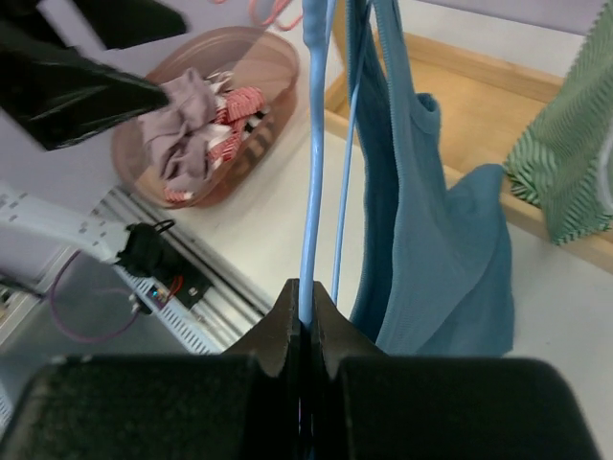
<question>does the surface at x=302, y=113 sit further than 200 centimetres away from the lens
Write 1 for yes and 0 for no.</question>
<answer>0</answer>
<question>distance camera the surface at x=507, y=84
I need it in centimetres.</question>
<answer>65.2 centimetres.</answer>
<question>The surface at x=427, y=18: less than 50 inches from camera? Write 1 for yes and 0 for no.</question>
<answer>1</answer>
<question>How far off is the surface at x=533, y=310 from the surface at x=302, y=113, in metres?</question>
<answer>0.566 metres.</answer>
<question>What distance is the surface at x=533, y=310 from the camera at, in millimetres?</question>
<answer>526 millimetres.</answer>
